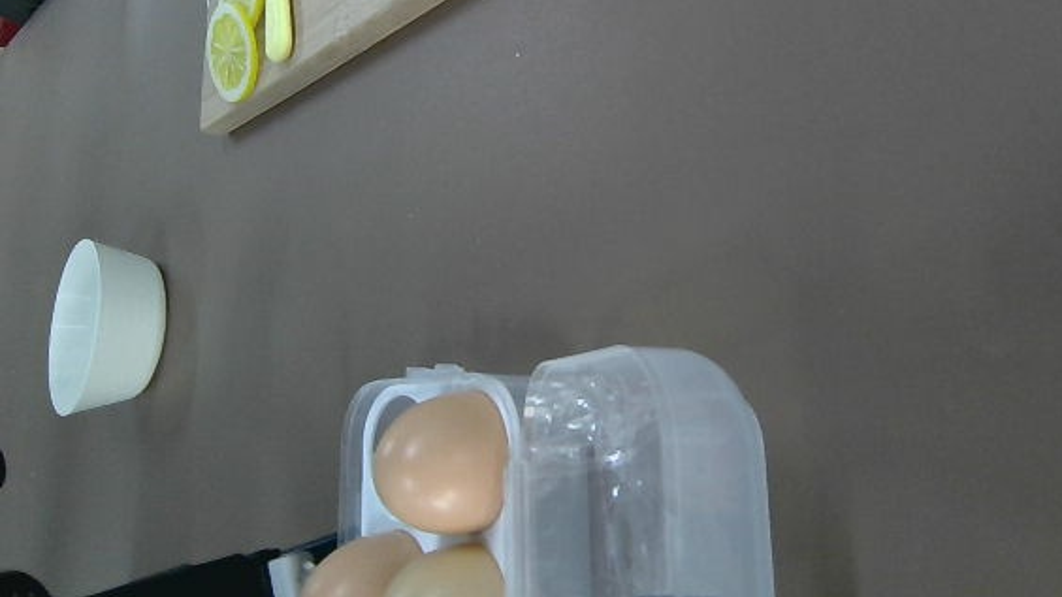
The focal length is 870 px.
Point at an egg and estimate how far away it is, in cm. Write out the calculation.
Location: (441, 454)
Opposite edges: (440, 396), (440, 532)
Apparent size = 532 − 396 = 136 px
Real size ≈ 3.5 cm
Depth = focal length × real size ÷ apparent size = 870 × 3.5 ÷ 136 = 22.4 cm
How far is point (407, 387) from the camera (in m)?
0.288
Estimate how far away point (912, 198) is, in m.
0.221
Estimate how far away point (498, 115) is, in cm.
35.4
